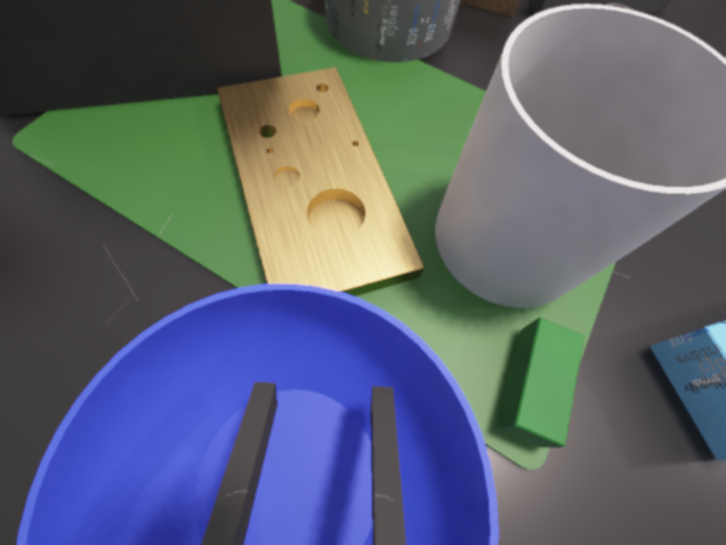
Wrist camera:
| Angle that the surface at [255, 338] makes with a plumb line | 31 deg |
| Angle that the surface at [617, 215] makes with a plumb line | 0 deg |
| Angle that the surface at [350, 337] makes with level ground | 65 deg |
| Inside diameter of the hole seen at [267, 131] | 11 mm |
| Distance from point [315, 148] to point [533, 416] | 184 mm |
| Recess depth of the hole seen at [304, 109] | 6 mm |
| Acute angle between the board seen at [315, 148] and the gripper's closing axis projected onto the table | 69 deg |
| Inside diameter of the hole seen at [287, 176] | 15 mm |
